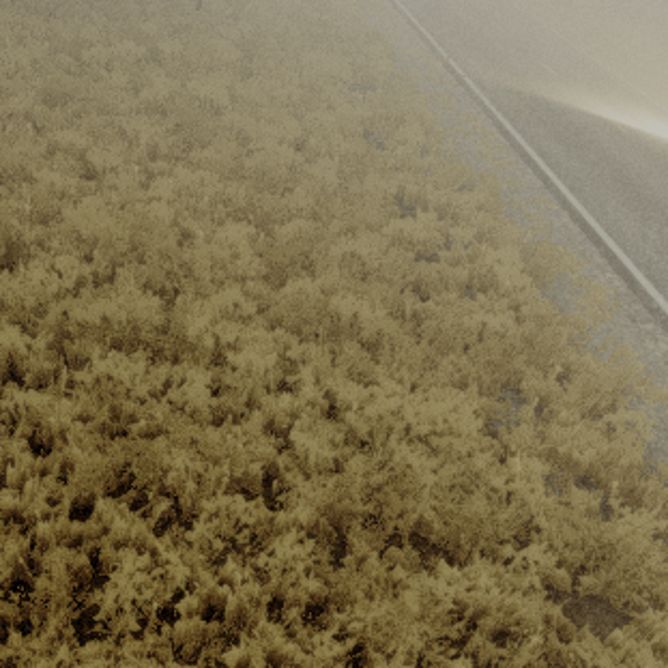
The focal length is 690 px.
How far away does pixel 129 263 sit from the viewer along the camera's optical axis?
8.48 metres

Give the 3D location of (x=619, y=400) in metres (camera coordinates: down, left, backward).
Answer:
(0.78, -3.22, -7.62)

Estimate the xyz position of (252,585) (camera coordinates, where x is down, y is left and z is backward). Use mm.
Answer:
(1896, 611, -4960)

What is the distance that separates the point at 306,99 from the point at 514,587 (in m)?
12.0

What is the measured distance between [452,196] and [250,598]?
847cm

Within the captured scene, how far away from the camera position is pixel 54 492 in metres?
5.49

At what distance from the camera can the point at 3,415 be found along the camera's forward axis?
6105 mm

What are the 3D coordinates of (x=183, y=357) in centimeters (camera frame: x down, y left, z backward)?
(29, 158, -732)

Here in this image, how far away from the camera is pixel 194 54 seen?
15182 mm

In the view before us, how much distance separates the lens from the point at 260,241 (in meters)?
9.29

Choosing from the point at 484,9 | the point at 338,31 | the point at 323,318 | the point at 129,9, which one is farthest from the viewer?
the point at 484,9

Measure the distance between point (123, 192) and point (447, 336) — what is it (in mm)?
5001

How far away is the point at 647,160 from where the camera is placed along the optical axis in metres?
16.7

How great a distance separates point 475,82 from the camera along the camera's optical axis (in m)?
19.7

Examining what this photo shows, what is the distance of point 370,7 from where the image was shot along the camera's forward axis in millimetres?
25713

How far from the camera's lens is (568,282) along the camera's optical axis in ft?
35.9

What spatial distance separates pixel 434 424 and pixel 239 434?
2.18m

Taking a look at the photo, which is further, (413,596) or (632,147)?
(632,147)

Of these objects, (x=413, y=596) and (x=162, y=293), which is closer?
(x=413, y=596)

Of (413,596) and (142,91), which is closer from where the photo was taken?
(413,596)

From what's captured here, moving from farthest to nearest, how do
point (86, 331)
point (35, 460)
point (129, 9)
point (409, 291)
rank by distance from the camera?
point (129, 9)
point (409, 291)
point (86, 331)
point (35, 460)

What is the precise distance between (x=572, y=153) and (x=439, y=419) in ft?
36.9

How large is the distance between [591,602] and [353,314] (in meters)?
4.34
